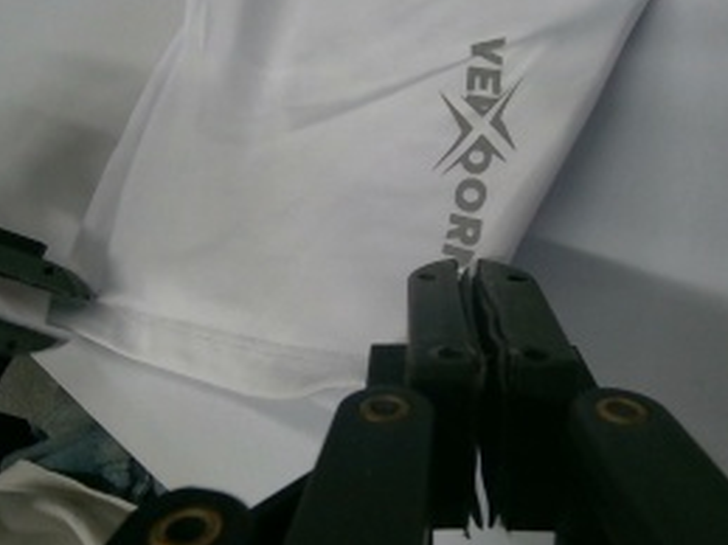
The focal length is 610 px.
Input: How far is the spot at pixel (510, 32) from the spot at pixel (507, 276)?
(a) 528 mm
(b) 277 mm
(c) 76 mm
(d) 145 mm
Output: (c)
Input: If you measured straight from the logo at (479, 155) to the hem at (234, 349) with a ruler, what would you get?
(a) 89 mm
(b) 306 mm
(c) 165 mm
Output: (a)
Input: From the camera's point of view, is the hem at (234, 349) or the logo at (479, 155) farther away?
(a) the logo
(b) the hem
Output: (b)
Input: How far off is the spot at pixel (510, 32) from whoever took this picture?
(a) 249 mm
(b) 417 mm
(c) 89 mm
(d) 149 mm
Output: (d)
Input: Estimate the camera's range to the spot at pixel (414, 40).
(a) 51 mm
(b) 168 mm
(c) 92 mm
(d) 28 mm
Output: (b)
